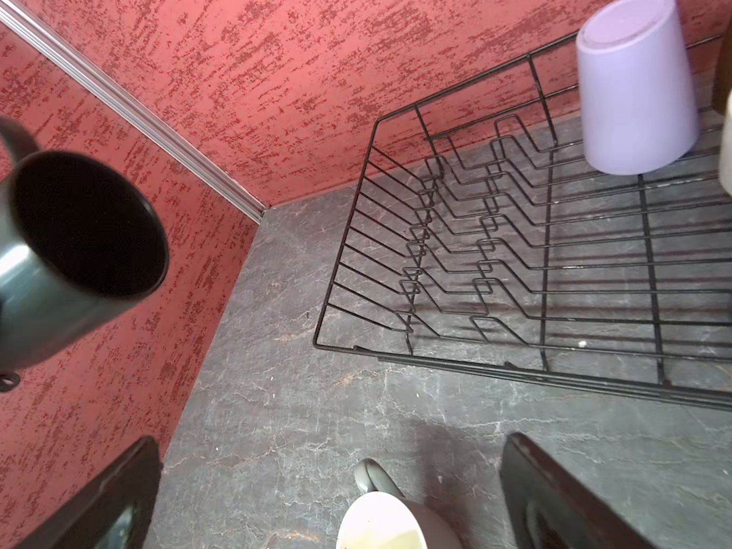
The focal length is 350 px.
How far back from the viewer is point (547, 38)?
1.381 ft

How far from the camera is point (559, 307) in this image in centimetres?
38.0

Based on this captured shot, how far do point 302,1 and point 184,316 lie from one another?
24.47 inches

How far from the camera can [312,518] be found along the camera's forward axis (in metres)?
0.430

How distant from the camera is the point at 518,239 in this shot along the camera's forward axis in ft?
1.441

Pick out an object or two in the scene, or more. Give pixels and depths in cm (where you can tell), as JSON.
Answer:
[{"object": "lilac tumbler", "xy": [635, 87], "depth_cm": 31.5}, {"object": "black wire dish rack", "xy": [480, 254]}, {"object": "black mug", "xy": [63, 254]}]

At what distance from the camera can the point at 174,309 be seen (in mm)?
735

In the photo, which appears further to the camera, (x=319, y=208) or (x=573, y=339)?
(x=319, y=208)

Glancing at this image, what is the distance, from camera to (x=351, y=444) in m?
0.444

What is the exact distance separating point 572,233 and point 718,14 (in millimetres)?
234

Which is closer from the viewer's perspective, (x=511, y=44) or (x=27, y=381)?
(x=511, y=44)

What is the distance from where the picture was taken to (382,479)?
0.324m

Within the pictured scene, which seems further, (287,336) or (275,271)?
(275,271)

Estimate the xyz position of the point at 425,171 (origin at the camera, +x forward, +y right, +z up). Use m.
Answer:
(0.585, 0.094, 0.160)

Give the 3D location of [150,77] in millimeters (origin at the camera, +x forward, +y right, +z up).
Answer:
(594, -405, 346)

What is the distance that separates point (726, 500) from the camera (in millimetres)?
273

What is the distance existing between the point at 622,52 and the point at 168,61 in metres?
0.629

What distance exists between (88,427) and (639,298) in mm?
829
